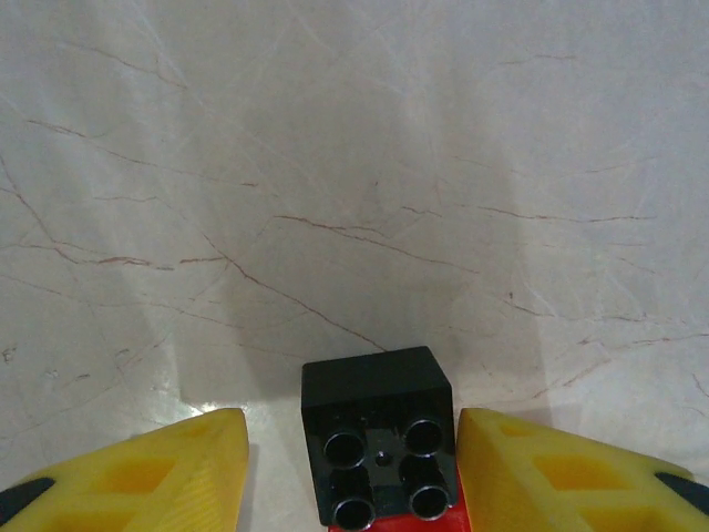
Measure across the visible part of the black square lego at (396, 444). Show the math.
Physical span ≈ 3.1 cm
Edges: (309, 456), (454, 437)
Span in pixels = √((454 − 309)² + (456 − 437)²) = 146 px
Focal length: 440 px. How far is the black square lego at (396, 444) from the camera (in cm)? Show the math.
Depth = focal length × physical span ÷ span in pixels = 440 × 3.1 ÷ 146 = 9.3 cm
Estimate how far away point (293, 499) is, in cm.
11.6
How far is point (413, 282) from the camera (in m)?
0.103
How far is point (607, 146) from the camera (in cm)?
9.9
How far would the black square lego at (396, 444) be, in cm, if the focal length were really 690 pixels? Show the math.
Depth = focal length × physical span ÷ span in pixels = 690 × 3.1 ÷ 146 = 14.7 cm
